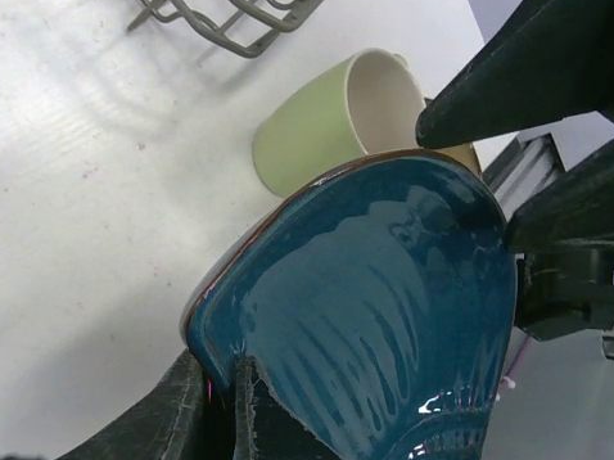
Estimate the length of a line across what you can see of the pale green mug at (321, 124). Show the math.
Physical span ≈ 11.8 cm
Opposite edges: (253, 151), (418, 87)
Span in the image = √((418 − 253)² + (151 − 87)²) = 177 px
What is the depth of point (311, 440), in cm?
8.6
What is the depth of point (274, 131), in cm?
38.0
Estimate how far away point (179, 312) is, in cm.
35.6
